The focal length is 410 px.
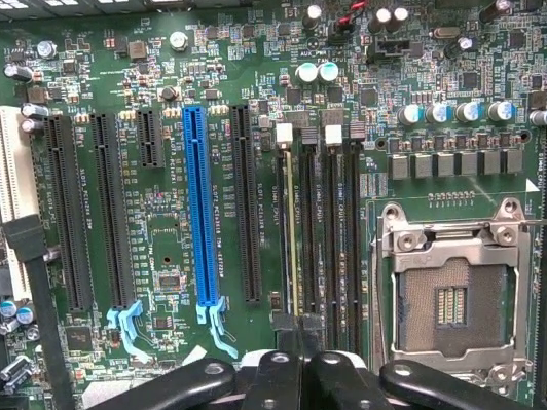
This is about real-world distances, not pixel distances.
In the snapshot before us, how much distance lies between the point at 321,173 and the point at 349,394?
0.371ft

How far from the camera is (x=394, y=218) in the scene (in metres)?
0.192

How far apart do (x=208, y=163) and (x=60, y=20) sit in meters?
0.091

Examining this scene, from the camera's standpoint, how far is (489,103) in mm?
184

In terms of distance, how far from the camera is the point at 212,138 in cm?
18.5

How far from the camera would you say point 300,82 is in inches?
7.10

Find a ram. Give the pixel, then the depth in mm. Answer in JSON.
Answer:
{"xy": [292, 235], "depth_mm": 189}

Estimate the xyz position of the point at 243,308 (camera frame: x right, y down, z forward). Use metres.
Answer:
(-0.015, 0.051, 0.198)

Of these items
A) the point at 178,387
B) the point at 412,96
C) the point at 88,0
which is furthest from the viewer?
the point at 412,96

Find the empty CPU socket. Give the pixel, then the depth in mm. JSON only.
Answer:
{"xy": [451, 301], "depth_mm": 197}

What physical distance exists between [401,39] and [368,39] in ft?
0.054

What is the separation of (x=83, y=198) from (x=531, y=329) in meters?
0.226

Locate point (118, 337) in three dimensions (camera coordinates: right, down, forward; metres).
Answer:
(-0.076, 0.065, 0.199)

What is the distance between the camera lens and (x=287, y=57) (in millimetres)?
179

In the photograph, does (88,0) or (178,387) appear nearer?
(178,387)

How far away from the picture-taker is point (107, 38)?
0.177 meters

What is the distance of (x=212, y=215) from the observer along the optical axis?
0.189 m

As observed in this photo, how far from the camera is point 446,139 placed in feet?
0.610

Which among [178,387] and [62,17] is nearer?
[178,387]
